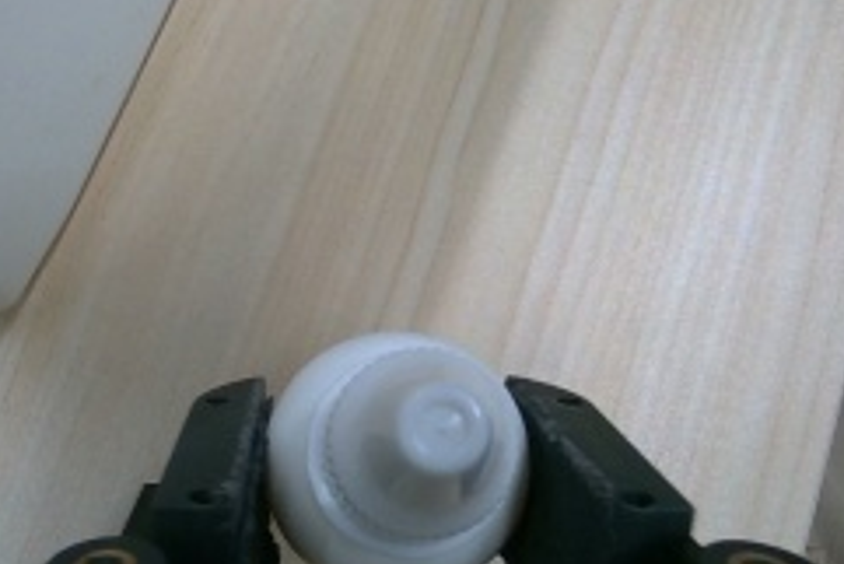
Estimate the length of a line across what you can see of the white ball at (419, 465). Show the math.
Actual size ≈ 3.0 cm
Edges: (271, 465), (527, 465)
Apparent size = 527 − 271 = 256 px
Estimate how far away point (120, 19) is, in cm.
12.9
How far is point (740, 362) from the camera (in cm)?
14.0
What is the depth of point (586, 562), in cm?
7.6
